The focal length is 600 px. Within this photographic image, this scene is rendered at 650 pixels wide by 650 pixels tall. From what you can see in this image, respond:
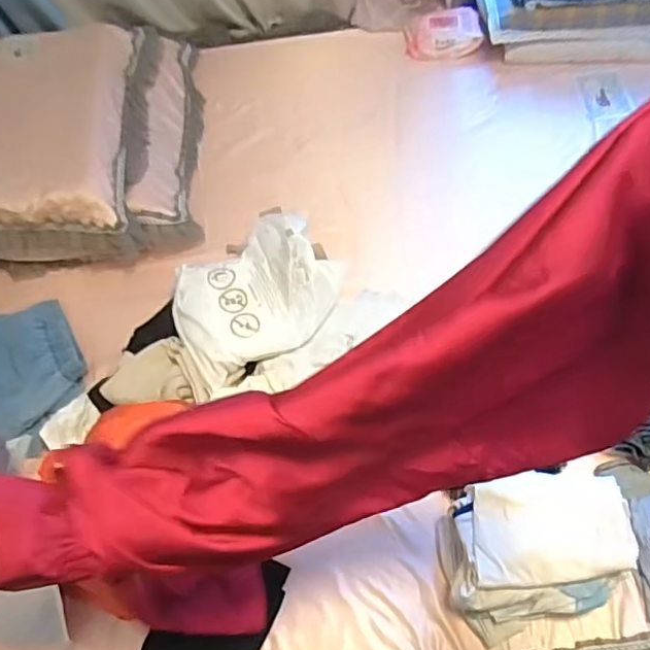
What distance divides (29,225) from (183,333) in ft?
1.437

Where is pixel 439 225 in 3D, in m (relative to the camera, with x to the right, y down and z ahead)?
(0.268, -0.209, 1.443)

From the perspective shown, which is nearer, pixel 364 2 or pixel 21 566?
pixel 21 566

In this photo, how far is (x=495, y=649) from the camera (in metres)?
0.895

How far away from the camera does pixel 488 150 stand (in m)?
1.563

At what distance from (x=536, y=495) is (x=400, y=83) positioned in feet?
3.999

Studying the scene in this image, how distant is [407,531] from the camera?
1.036m

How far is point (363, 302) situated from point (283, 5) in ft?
3.475

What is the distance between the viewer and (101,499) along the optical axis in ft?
1.588

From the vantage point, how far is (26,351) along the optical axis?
124.8cm

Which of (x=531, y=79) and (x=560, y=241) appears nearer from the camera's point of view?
(x=560, y=241)

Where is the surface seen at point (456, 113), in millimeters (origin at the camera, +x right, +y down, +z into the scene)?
(343, -510, 1653)

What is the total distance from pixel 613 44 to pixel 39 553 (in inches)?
71.65

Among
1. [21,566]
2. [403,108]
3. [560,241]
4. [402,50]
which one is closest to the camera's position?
[560,241]

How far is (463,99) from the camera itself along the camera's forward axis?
167.9 cm

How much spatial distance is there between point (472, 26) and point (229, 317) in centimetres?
113.8

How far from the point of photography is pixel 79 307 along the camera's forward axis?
1.429 meters

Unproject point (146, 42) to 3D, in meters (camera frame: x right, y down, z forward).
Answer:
(-0.438, -0.670, 1.693)

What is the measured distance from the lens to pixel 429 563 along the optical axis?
0.984m

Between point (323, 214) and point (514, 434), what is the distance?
1031 mm

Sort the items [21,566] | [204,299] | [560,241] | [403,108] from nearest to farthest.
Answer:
[560,241]
[21,566]
[204,299]
[403,108]

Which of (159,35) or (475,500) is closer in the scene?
(475,500)

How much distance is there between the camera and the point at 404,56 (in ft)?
6.041
